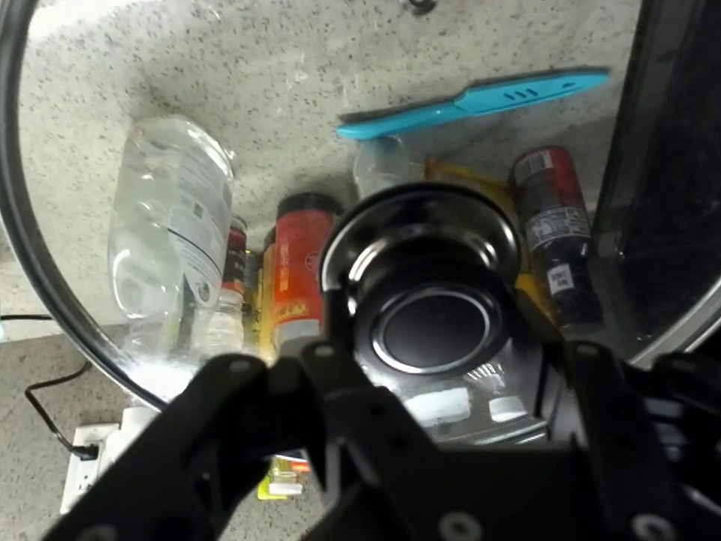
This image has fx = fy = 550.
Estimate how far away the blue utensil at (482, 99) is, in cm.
39.7
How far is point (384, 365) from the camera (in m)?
0.164
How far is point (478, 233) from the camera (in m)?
0.167
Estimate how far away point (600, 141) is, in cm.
46.4
